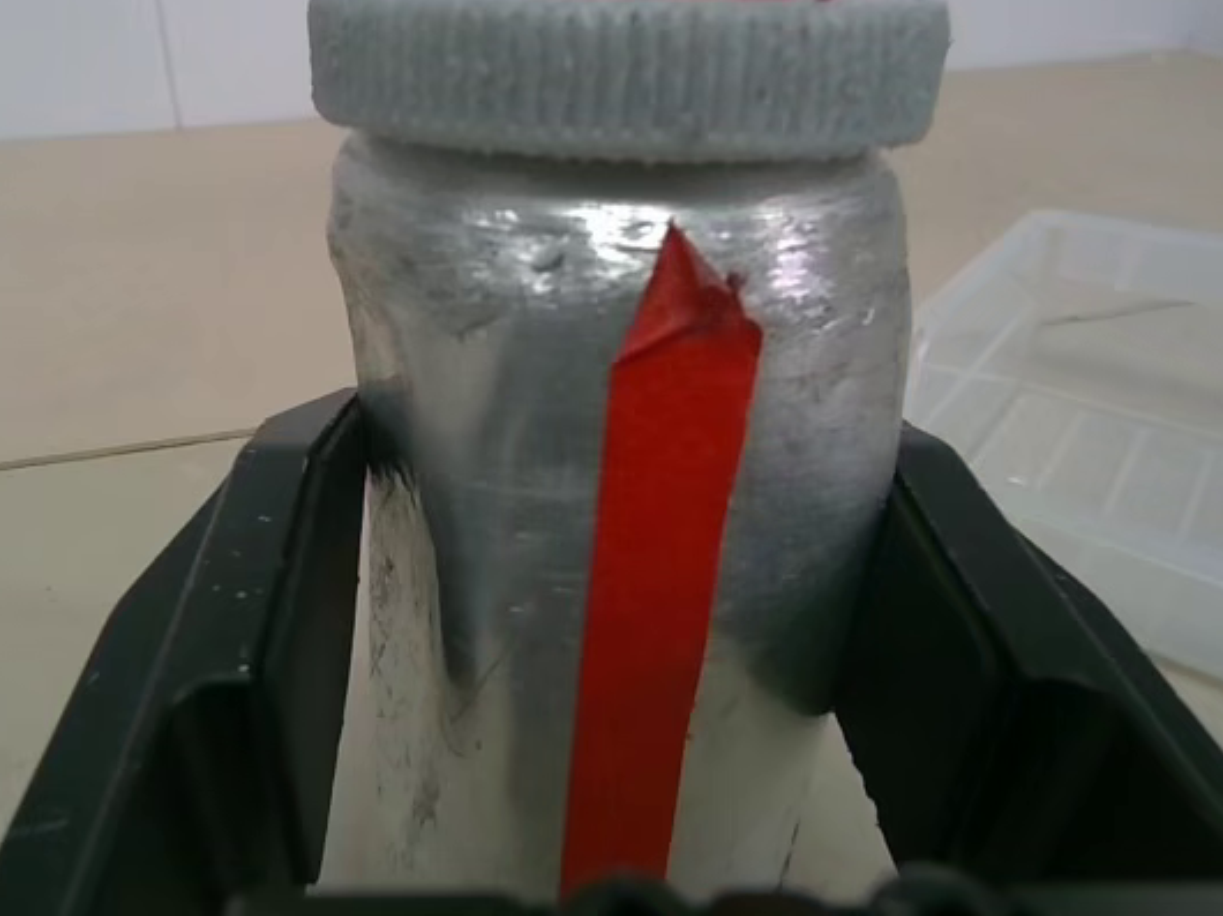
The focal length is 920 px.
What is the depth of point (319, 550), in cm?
7.3
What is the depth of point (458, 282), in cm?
6.4
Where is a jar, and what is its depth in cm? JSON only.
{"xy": [614, 547], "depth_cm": 6.5}
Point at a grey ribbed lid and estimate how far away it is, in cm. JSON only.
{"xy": [626, 61], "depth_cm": 5.7}
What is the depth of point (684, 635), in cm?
6.8
